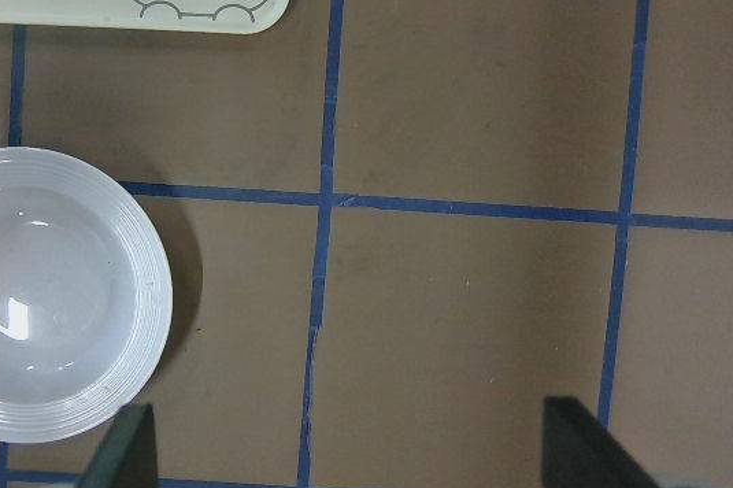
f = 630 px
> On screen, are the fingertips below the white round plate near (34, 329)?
yes
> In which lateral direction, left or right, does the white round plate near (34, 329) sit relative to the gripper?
left
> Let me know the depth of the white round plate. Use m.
0.501 meters
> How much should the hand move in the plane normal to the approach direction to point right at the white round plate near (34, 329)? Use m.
left 0.222 meters; down 0.088 meters
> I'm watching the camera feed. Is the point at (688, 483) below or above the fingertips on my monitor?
below
